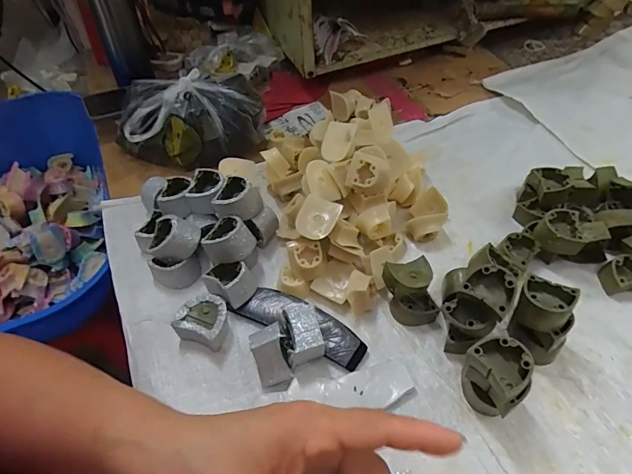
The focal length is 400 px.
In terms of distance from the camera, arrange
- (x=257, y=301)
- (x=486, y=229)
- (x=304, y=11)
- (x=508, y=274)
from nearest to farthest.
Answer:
(x=508, y=274), (x=257, y=301), (x=486, y=229), (x=304, y=11)

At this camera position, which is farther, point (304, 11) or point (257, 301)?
point (304, 11)

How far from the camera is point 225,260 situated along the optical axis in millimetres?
445

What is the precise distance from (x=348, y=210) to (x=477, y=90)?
1.246 feet

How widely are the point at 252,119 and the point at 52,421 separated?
44.6 cm

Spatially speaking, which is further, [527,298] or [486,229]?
[486,229]

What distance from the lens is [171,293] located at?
1.483ft

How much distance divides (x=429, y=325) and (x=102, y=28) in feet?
2.319

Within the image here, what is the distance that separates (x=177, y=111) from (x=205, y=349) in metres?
0.319

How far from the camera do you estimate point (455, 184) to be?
0.546 meters

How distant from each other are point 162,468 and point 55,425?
78 millimetres

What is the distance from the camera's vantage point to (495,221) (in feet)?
1.671

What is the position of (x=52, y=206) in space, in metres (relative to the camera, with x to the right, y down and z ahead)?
(-0.441, -0.051, 0.673)

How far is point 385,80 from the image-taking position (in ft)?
2.361

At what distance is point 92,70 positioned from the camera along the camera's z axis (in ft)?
2.685

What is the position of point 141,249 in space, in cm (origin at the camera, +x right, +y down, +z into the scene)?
(-21.1, 1.5, 48.5)

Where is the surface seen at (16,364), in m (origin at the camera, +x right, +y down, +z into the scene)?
(-0.185, 0.079, 0.248)

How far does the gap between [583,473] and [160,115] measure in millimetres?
613

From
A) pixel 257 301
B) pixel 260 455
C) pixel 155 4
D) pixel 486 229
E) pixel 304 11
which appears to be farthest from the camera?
pixel 155 4

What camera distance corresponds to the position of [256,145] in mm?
583

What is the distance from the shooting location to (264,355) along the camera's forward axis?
36.5 centimetres

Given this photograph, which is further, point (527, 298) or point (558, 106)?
point (558, 106)

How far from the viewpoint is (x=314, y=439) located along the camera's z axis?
188 millimetres
